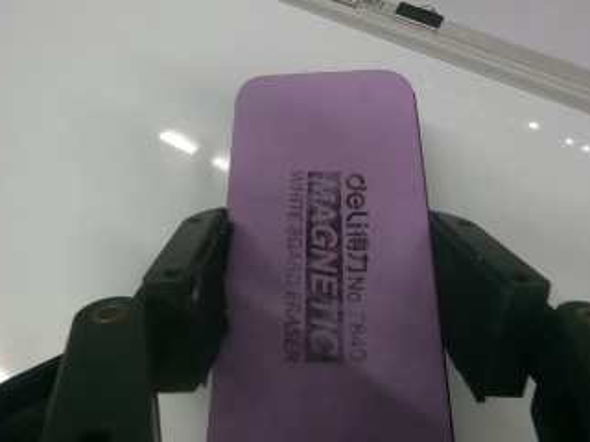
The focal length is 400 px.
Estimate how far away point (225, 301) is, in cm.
8.3
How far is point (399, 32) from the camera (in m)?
0.15
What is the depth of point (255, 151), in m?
0.09
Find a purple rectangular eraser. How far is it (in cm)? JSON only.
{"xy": [330, 372], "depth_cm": 7.7}
